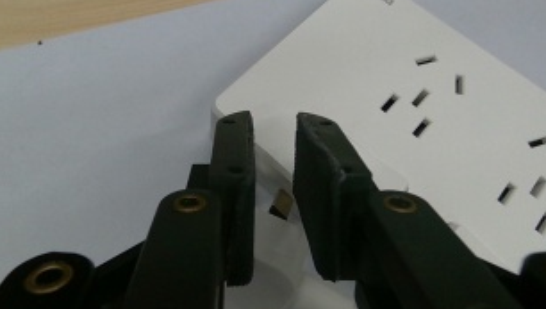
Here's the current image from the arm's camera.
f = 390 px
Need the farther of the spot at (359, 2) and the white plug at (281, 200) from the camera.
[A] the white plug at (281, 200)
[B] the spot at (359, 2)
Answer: B
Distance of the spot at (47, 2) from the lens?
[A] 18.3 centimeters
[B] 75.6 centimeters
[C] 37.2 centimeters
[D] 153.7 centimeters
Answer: A
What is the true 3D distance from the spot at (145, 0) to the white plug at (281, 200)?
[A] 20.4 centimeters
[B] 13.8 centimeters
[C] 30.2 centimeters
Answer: B
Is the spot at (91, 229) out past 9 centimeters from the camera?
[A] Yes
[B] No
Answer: A
